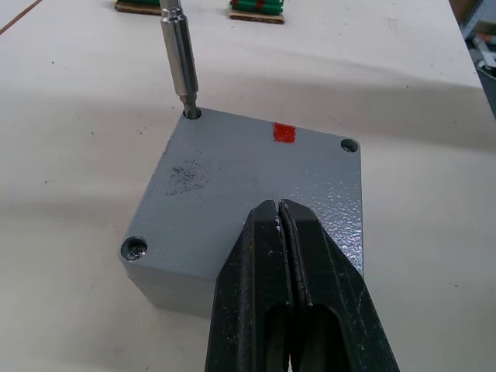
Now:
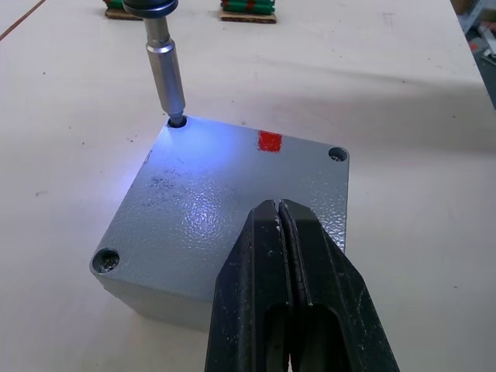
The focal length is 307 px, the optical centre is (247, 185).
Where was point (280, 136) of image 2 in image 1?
[293, 128]
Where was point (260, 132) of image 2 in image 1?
[274, 124]
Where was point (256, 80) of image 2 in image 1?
[265, 78]
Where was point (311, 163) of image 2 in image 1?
[326, 158]
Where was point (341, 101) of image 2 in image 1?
[347, 101]
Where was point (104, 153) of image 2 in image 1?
[115, 144]
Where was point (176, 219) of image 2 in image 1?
[198, 207]
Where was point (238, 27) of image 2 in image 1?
[246, 26]
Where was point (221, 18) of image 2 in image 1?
[230, 16]
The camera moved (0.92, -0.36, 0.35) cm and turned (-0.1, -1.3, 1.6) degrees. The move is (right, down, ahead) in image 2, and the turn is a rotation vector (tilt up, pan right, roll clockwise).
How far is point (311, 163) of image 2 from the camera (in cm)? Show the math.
In image 1: (326, 158)
Lens distortion: small
Without the rotation = (326, 158) rotated by (0.1, 1.3, -1.6) degrees = (333, 155)
Parallax in x = 333 - 311 = 22 px
Pixels from centre = 333 - 247 = 86 px
Depth = (focal length * move right - pixels from centre * move ahead) / parallax = (307 * 0.92 - 86 * 0.35) / 22 = (282.44 - 30.1) / 22 = 252.34 / 22 = 11.5 cm
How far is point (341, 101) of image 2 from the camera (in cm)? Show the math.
In image 1: (347, 101)
Lens distortion: small
Without the rotation = (347, 101) rotated by (0.1, 1.3, -1.6) degrees = (352, 97)
Parallax in x = 352 - 341 = 11 px
Pixels from centre = 352 - 247 = 105 px
Depth = (focal length * move right - pixels from centre * move ahead) / parallax = (307 * 0.92 - 105 * 0.35) / 11 = (282.44 - 36.75) / 11 = 245.69 / 11 = 22.3 cm
